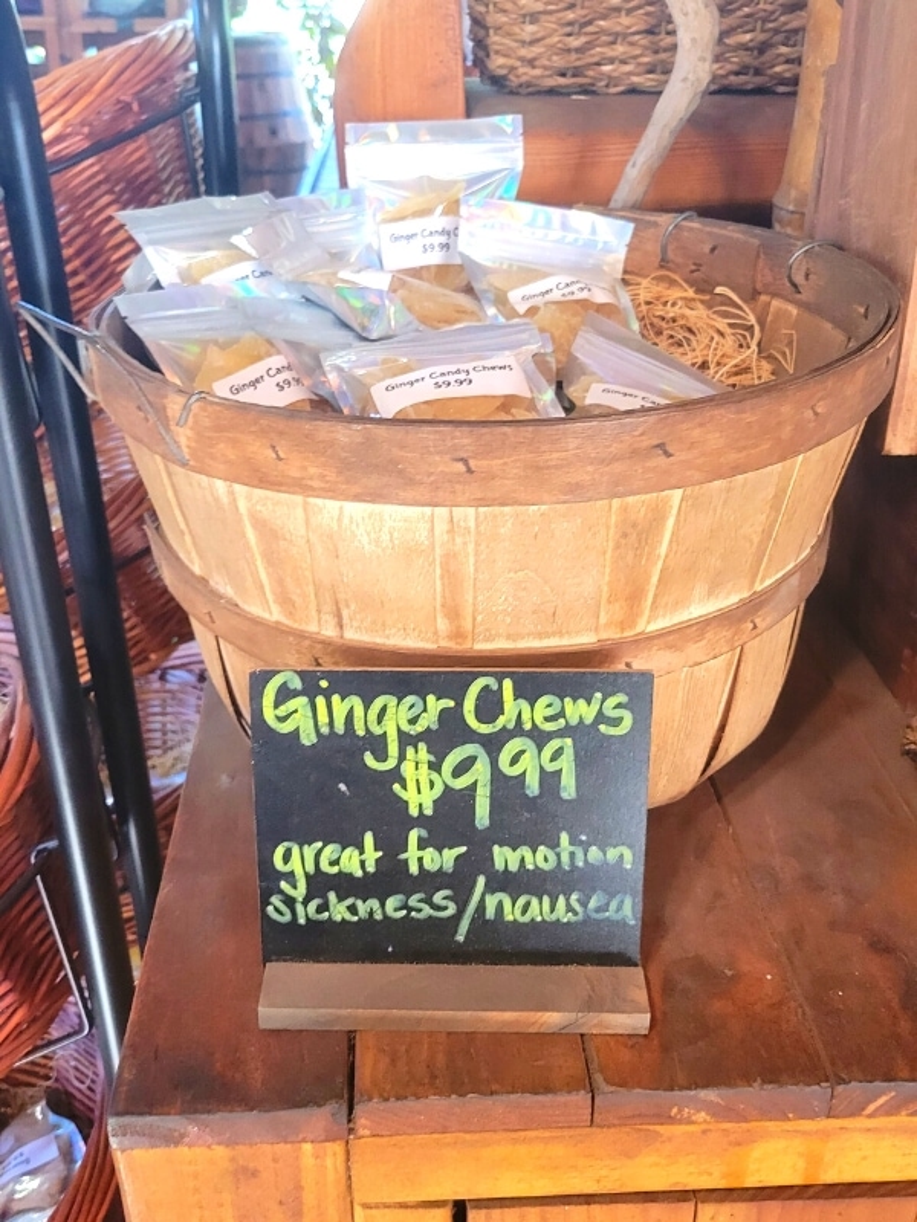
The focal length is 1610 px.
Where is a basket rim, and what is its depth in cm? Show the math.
Pixel: (535, 445)
Endpoints: (144, 445), (890, 365)
Apparent span = √((890 − 144)² + (445 − 365)²) = 750 px
True span ≈ 38.0 cm
Distance = focal length × true span ÷ apparent span = 1610 × 38.0 ÷ 750 = 81.6 cm
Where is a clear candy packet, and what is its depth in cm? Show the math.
Pixel: (445, 375)
Endpoints: (329, 378), (540, 375)
Apparent span = √((540 − 329)² + (378 − 375)²) = 211 px
True span ≈ 12.1 cm
Distance = focal length × true span ÷ apparent span = 1610 × 12.1 ÷ 211 = 92.3 cm
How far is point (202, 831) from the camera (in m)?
1.043
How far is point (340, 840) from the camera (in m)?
0.894
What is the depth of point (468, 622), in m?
0.864
